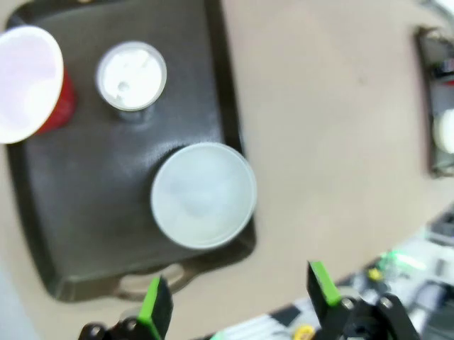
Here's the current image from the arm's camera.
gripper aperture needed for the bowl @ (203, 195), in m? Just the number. 0.118
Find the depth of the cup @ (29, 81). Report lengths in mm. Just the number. 153
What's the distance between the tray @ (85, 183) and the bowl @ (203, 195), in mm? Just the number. 144
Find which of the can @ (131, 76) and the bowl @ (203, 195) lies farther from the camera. bowl
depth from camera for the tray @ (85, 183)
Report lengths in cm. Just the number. 27.1
